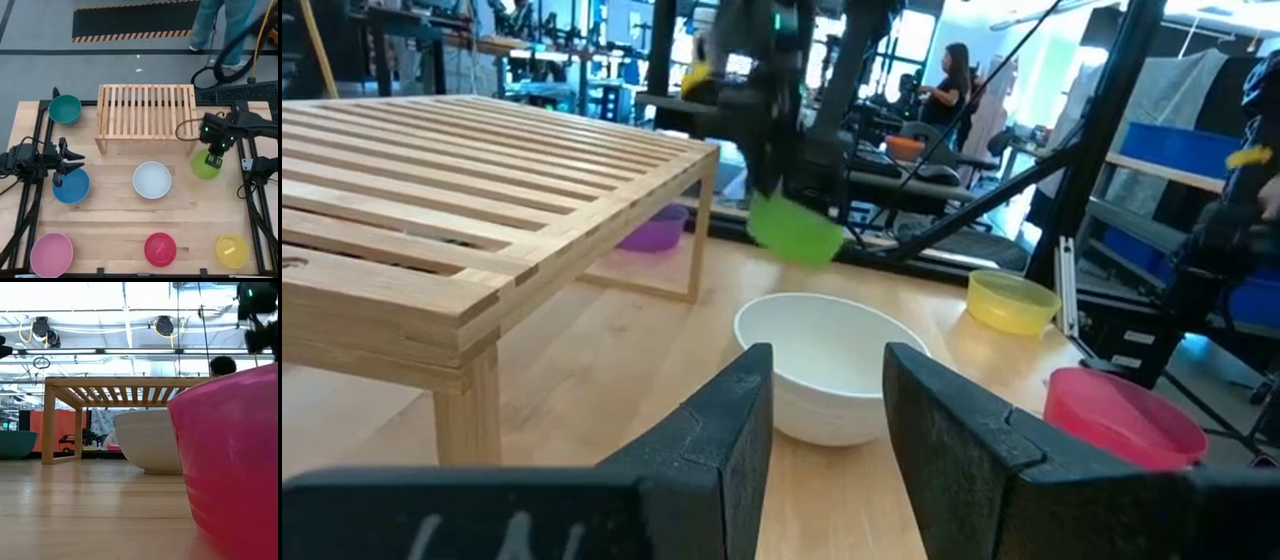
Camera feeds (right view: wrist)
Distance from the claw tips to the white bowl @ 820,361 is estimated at 312 mm.
